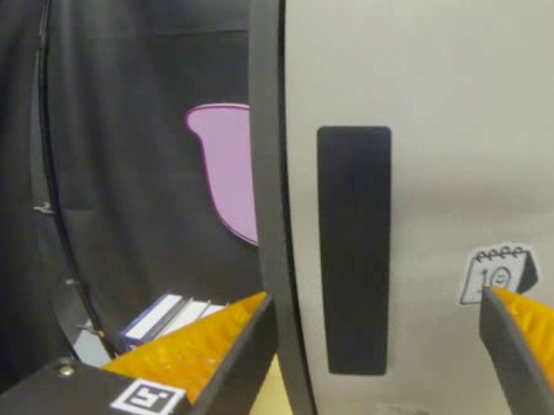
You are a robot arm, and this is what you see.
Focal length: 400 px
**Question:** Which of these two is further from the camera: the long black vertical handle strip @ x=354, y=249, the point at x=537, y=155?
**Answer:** the long black vertical handle strip @ x=354, y=249

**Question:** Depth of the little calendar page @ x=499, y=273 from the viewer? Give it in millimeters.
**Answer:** 191 mm

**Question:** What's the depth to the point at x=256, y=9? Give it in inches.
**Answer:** 7.1 in

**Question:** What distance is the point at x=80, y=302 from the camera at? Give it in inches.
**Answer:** 33.3 in

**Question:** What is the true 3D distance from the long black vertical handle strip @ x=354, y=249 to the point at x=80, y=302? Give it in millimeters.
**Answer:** 853 mm

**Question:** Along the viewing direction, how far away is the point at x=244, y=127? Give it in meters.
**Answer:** 0.658 m

